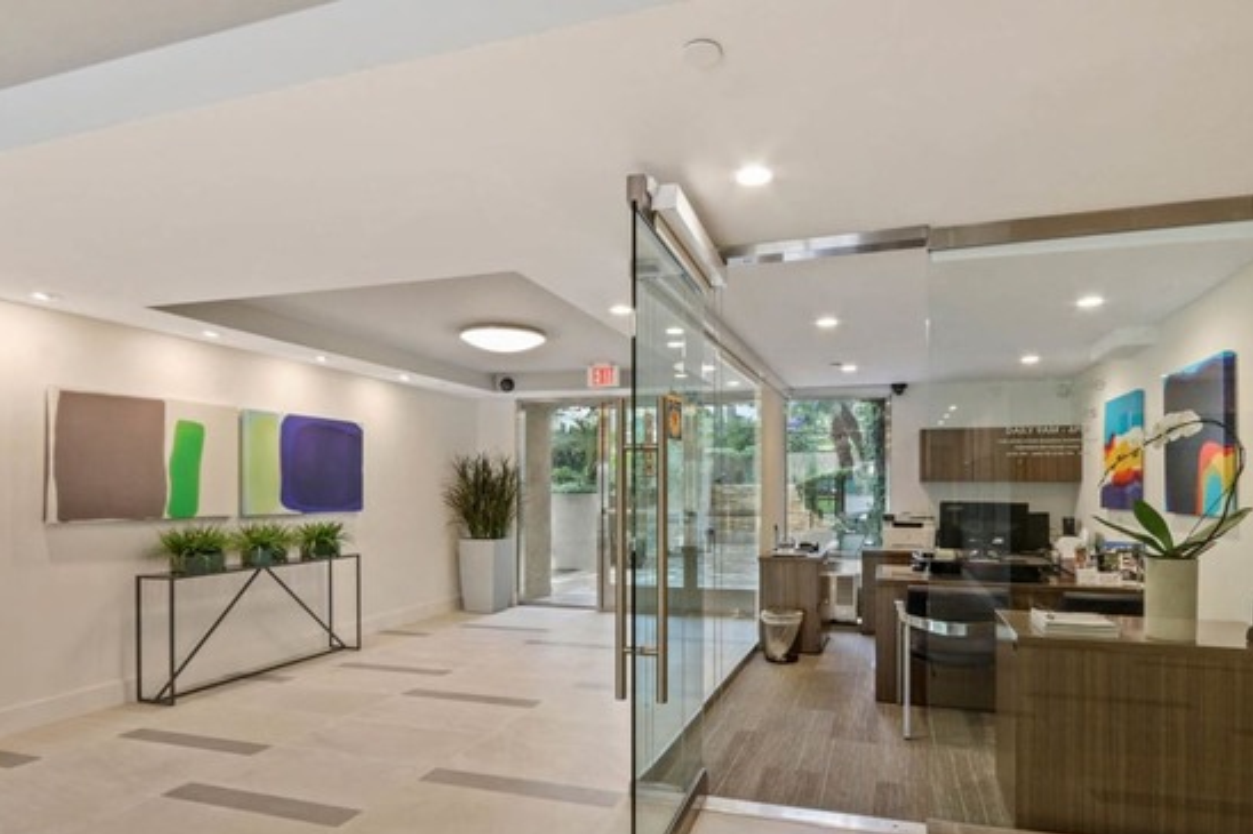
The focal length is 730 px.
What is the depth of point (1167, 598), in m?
3.064
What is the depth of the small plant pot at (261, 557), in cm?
557.4
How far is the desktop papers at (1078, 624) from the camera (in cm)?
308.6
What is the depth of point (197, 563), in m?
5.086
